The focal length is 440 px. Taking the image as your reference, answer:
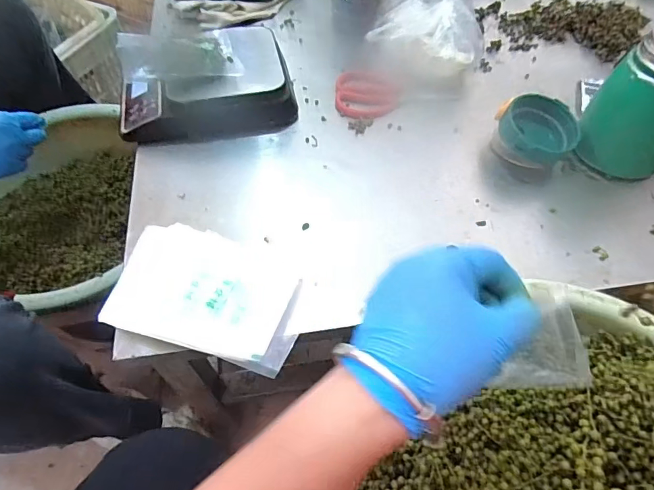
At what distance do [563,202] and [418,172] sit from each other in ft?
0.55

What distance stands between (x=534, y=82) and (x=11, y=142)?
0.70 m

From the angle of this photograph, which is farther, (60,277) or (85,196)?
(85,196)

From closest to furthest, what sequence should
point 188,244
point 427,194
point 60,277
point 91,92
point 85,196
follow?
point 188,244 → point 427,194 → point 60,277 → point 85,196 → point 91,92

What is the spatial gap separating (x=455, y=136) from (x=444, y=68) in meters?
0.09

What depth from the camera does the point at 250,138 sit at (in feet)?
1.84

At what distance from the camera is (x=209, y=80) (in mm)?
539

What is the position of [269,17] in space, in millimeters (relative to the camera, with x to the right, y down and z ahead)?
(-92, -369, 713)

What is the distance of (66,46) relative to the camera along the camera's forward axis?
914 millimetres

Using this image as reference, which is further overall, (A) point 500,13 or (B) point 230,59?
(A) point 500,13

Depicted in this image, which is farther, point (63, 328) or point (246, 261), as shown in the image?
point (63, 328)

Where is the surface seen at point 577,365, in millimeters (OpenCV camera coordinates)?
(140, 67, 246)

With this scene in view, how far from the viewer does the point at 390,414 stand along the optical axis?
205mm

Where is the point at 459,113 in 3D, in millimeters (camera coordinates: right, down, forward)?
(177, -177, 592)

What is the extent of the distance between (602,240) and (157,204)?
19.27 inches

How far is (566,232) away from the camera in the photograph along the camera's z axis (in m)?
0.48

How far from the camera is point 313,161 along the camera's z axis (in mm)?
543

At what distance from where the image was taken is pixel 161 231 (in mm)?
449

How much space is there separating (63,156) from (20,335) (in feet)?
1.53

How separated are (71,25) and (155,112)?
698 millimetres

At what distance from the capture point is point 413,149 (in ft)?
1.83

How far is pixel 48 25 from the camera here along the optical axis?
933mm

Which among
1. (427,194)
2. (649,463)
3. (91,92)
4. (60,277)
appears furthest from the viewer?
(91,92)
